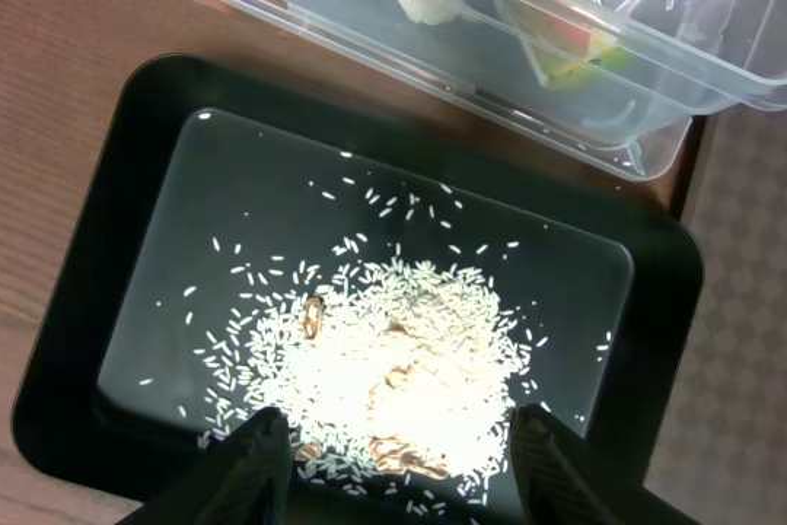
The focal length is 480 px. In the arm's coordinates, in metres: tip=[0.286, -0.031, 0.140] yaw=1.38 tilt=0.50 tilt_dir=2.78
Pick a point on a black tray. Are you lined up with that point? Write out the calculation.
Black tray: pixel (607, 269)
Going straight down, the gripper lands at: (366, 341)
Error right in the picture ≈ 0.127 m
Error up in the picture ≈ 0.038 m
Picture right, in the arm's axes = (cos(yaw), sin(yaw)) = (cos(1.38), sin(1.38)) = (0.190, 0.982)
Picture up, in the arm's axes = (-sin(yaw), cos(yaw)) = (-0.982, 0.190)
Move = error right * picture right + error up * picture up = 0.127 * (0.190, 0.982) + 0.038 * (-0.982, 0.190) = (-0.013, 0.132) m
New position = tip + move = (0.286, -0.031) + (-0.013, 0.132) = (0.273, 0.101) m
Length of the move = sqrt((-0.013)^2 + 0.132^2) = 0.133 m
Lined up (within 0.02 m)? 0.133 >= 0.02, so no
